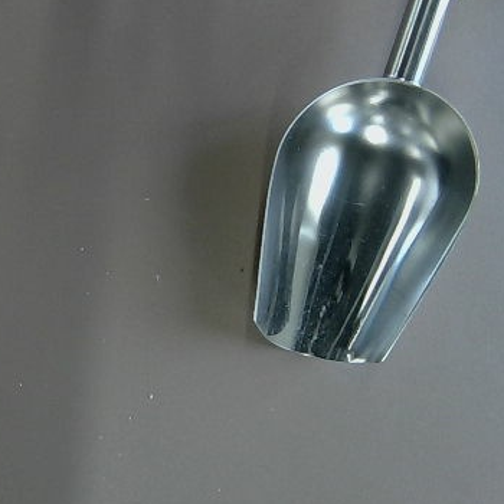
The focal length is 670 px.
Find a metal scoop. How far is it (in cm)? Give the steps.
Position in the image: (372, 189)
Endpoints: (329, 91), (477, 165)
Size in the image = √((477 - 329)² + (165 - 91)²) = 165 px
Real size ≈ 7.8 cm
Distance from the camera = focal length · real size / size in the image = 670 · 7.8 / 165 = 31.7 cm
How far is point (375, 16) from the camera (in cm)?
35.8
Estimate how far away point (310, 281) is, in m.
0.338
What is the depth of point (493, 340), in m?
0.355
